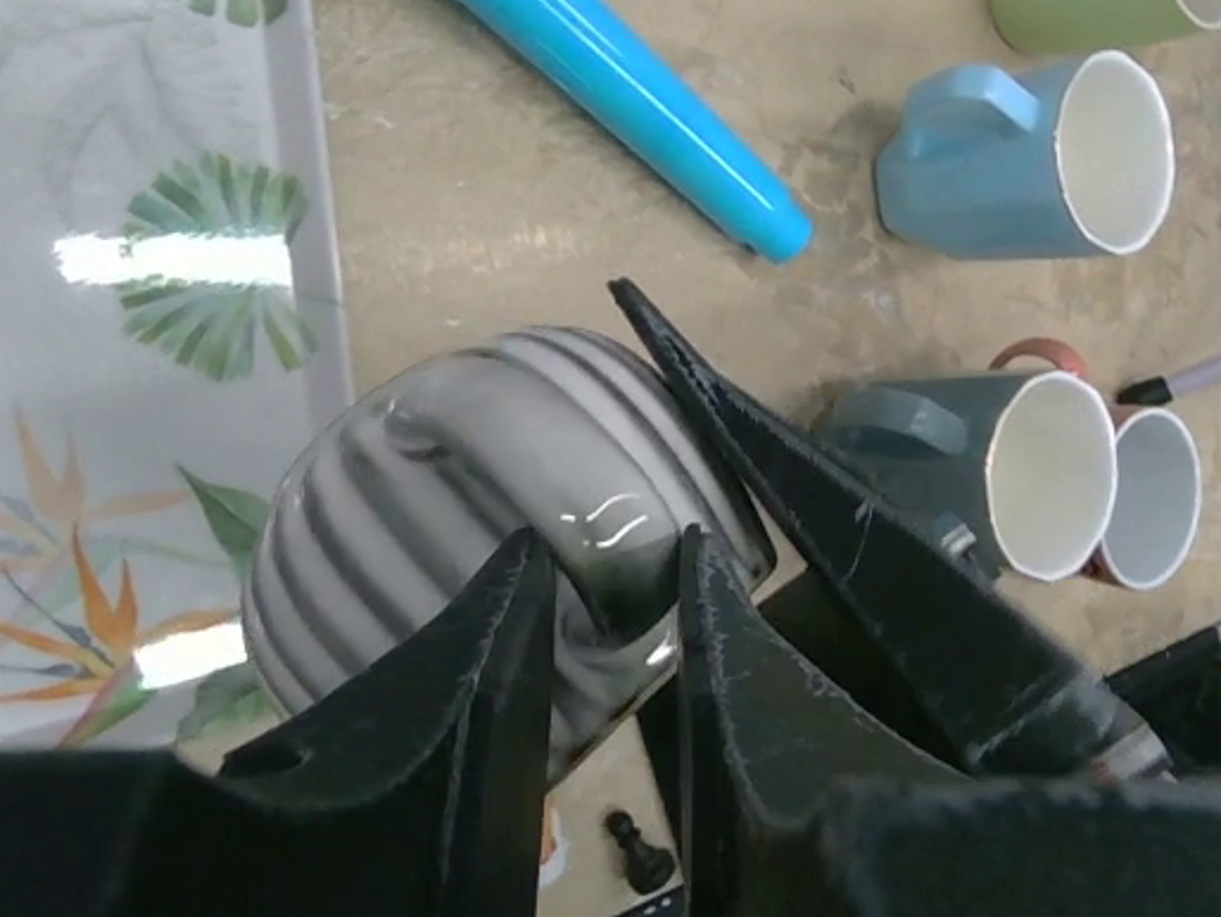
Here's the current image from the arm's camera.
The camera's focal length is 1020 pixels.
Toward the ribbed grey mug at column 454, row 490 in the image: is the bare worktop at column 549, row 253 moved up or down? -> Down.
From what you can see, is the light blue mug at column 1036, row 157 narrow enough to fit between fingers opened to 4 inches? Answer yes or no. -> Yes.
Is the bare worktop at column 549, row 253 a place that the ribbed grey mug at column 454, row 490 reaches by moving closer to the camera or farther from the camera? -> Farther.
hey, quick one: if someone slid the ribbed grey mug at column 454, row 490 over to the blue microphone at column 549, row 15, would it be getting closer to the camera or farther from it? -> Farther.
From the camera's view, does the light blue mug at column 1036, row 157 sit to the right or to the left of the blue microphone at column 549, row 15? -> Right.
